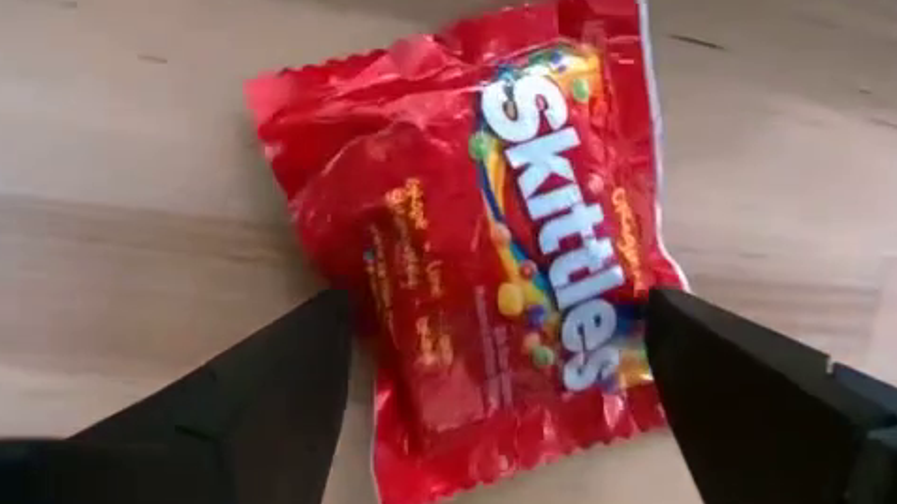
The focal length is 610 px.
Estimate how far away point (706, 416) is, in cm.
8.5
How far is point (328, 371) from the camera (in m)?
0.089
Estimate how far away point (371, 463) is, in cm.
11.6
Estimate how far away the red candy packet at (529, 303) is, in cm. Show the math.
Physical size ≈ 8.0 cm
Endpoints: (439, 32), (579, 450)
Size in the image = sqrt((579 - 439)^2 + (450 - 32)^2) = 441 px
Depth = focal length * physical size / size in the image = 610 * 8.0 / 441 = 11.1 cm
